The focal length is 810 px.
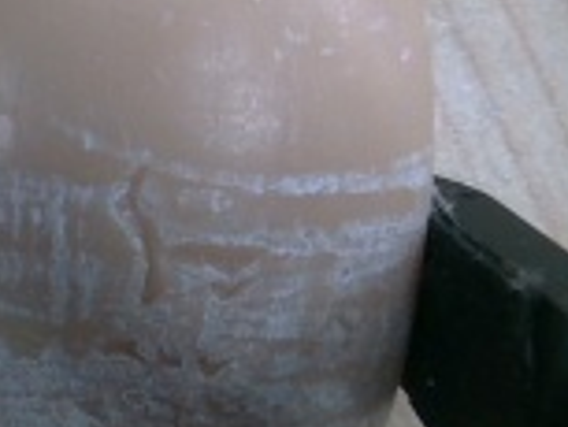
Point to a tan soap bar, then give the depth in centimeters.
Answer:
(165, 224), 6.5 centimeters

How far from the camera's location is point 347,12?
0.226 feet

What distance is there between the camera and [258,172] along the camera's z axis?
0.219ft

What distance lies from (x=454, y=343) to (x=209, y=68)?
40 mm

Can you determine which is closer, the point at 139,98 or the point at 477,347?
the point at 139,98

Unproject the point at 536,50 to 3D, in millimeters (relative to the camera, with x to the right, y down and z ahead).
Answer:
(31, -21, 111)

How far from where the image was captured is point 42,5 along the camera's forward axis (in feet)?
0.20

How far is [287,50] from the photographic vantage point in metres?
0.07

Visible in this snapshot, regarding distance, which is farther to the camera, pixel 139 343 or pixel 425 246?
pixel 425 246

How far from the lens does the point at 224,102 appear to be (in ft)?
0.21

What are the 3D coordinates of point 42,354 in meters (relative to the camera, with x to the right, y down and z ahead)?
(-0.021, 0.012, 0.067)

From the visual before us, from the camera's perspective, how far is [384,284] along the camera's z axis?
78 mm

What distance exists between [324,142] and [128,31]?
19 millimetres

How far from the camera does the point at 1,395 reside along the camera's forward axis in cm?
6.9

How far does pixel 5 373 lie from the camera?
0.07 metres

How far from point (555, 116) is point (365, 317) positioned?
51 mm
